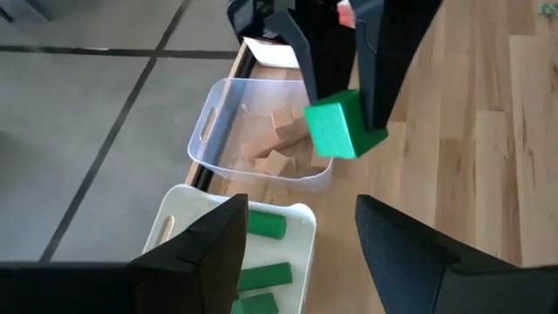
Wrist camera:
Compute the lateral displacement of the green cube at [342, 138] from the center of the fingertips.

The sideways correction needed to align the end effector with the green cube at [342, 138] is 21mm right.

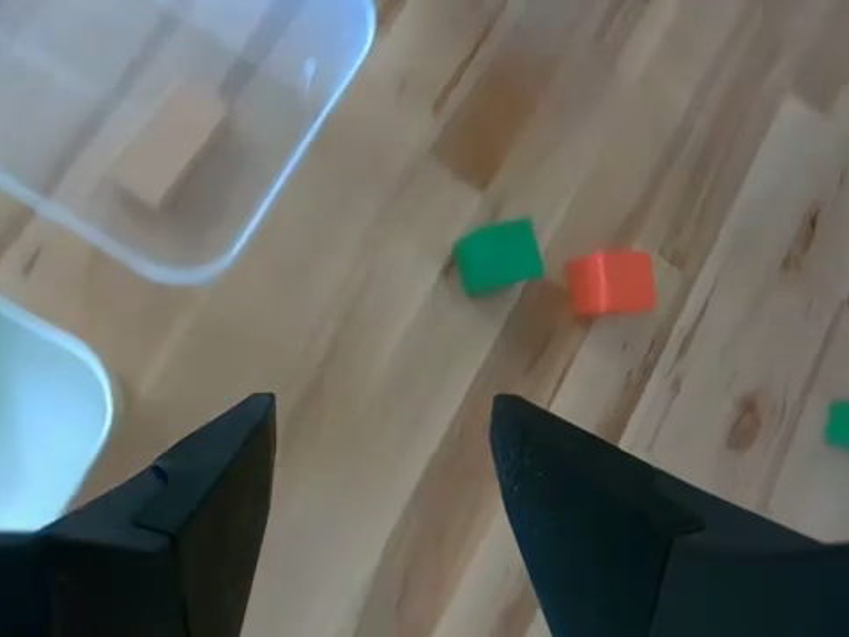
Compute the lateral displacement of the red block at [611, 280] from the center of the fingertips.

The sideways correction needed to align the end effector with the red block at [611, 280] is 124mm right.

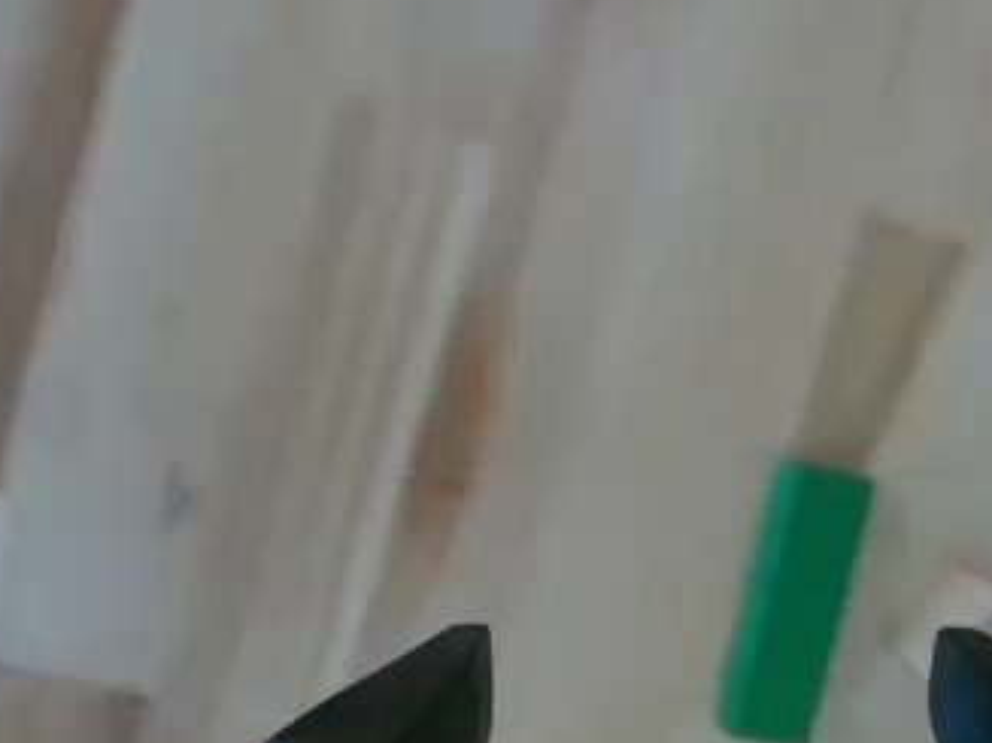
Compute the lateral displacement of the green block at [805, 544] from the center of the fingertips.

The sideways correction needed to align the end effector with the green block at [805, 544] is 33mm right.

